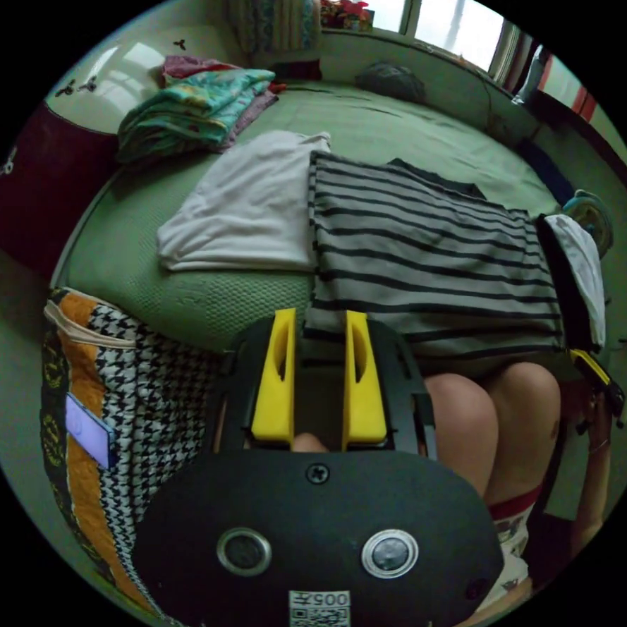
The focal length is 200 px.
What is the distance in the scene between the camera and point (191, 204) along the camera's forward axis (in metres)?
0.34

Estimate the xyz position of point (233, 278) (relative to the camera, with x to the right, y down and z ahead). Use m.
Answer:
(-0.136, -0.060, 0.321)

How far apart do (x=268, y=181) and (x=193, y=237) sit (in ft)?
0.64

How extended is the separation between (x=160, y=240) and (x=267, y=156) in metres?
0.30

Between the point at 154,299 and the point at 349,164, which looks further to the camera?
the point at 349,164

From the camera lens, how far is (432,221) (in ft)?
1.12

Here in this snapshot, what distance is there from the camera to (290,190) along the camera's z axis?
1.185 ft

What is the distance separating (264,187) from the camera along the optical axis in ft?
1.20

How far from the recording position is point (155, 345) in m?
0.36

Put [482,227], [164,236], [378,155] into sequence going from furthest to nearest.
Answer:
[378,155] > [482,227] > [164,236]

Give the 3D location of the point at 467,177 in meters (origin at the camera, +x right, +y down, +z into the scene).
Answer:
(0.497, -0.458, 0.440)

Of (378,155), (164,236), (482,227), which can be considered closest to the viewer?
(164,236)

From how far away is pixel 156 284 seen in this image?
0.31 metres

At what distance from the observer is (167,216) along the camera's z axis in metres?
0.36

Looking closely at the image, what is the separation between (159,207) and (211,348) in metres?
0.39

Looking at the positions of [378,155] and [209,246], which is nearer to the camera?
[209,246]

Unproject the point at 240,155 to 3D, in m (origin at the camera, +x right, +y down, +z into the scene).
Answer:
(-0.182, -0.392, 0.386)

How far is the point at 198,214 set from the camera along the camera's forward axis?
338mm

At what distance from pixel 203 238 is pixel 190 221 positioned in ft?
0.18

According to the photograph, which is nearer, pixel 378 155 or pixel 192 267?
pixel 192 267

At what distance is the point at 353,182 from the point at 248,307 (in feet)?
1.08

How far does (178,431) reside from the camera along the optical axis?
400 mm

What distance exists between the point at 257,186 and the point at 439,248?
1.287ft
